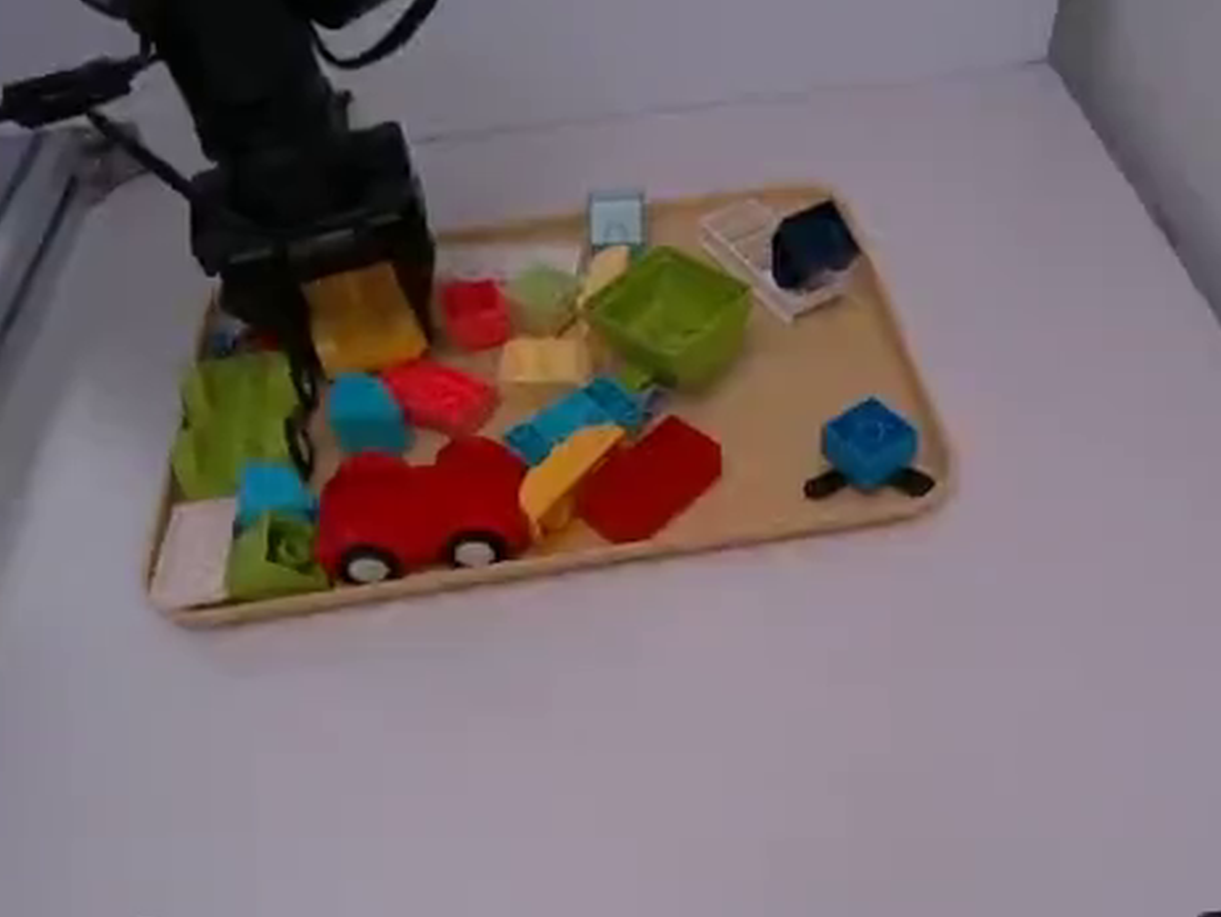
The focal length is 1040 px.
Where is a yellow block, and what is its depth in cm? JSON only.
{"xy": [553, 479], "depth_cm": 46.2}
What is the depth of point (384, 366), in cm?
54.1
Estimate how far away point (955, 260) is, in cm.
59.0
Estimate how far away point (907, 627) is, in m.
0.442
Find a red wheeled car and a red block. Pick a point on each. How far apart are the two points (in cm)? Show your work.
Red wheeled car: pixel (395, 516), depth ≈ 45.8 cm
Red block: pixel (654, 479), depth ≈ 47.3 cm
Offset in the image plane ≈ 11.5 cm
Depth offset = 47.3 - 45.8 = 1.5 cm
Total distance = √(offset in the image plane² + depth offset²) = √(11.5² + 1.5²) = 11.6 cm
